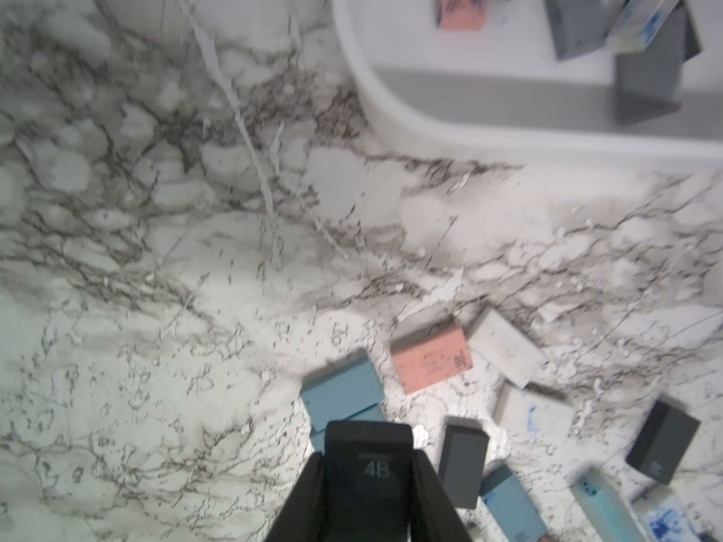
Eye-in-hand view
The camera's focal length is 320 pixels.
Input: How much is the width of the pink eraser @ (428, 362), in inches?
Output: 0.9
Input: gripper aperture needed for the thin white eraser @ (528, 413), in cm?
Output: 2.4
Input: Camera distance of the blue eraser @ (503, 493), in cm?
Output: 18.8
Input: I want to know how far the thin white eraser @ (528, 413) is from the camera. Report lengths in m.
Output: 0.186
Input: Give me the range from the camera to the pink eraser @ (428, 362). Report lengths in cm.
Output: 17.7
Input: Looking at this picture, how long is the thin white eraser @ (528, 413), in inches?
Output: 1.8
